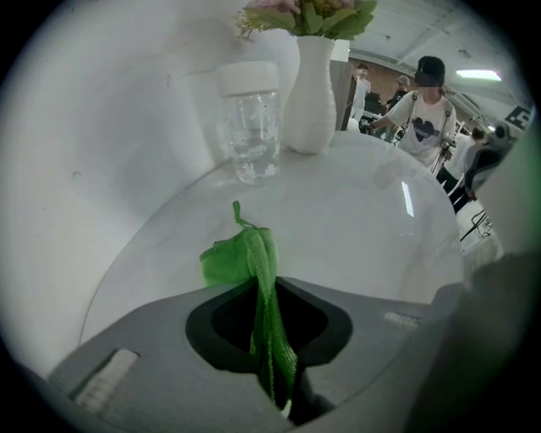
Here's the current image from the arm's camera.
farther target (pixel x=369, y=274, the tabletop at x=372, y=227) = The tabletop at x=372, y=227.
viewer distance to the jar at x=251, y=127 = 12.0 cm.
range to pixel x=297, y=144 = 21.8 cm.
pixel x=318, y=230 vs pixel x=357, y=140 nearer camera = Pixel x=318, y=230.
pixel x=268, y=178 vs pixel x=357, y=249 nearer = Pixel x=357, y=249.
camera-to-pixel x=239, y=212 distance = 15.9 cm.
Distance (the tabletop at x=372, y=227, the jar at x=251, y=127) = 18.9 cm.
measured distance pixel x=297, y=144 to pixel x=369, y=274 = 23.1 cm.
